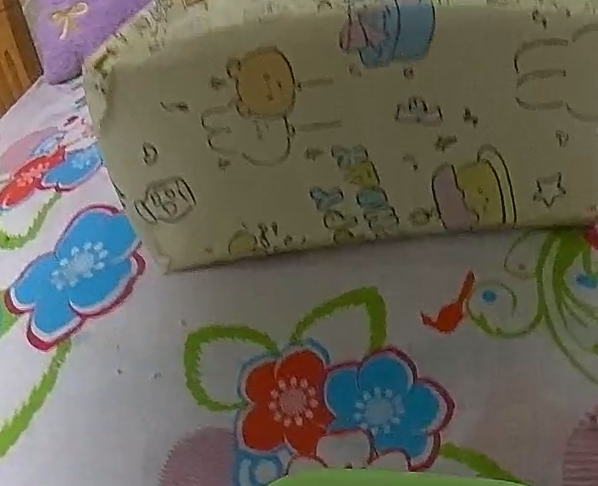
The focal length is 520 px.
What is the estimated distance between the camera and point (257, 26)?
15.2 cm

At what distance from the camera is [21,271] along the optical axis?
0.26 m

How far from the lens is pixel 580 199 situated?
191 mm

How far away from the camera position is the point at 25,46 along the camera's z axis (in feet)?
1.84

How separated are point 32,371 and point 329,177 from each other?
0.14 metres

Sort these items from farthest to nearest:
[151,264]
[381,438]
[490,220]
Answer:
[151,264], [490,220], [381,438]

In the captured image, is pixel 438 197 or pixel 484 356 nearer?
pixel 484 356

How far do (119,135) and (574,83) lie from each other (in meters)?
0.15

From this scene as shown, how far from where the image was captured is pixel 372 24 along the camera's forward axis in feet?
0.49

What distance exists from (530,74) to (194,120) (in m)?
0.11

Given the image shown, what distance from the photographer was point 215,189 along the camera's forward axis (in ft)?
0.63

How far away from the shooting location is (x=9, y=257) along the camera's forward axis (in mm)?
270

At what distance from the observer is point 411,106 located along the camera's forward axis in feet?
0.55

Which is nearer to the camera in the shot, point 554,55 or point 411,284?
point 554,55

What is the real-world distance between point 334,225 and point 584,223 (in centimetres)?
11.0

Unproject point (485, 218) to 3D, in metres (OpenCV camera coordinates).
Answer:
(0.073, -0.012, 0.200)

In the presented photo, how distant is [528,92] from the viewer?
16.3cm

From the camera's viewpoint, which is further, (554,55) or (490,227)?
(490,227)

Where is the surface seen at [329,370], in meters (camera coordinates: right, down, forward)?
(0.010, 0.042, 0.170)

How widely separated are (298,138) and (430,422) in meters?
0.10

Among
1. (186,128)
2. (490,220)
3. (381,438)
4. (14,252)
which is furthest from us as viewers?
(14,252)

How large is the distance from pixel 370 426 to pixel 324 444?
15mm

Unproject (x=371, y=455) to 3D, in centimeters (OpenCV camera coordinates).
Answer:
(2.1, 6.2, 14.3)
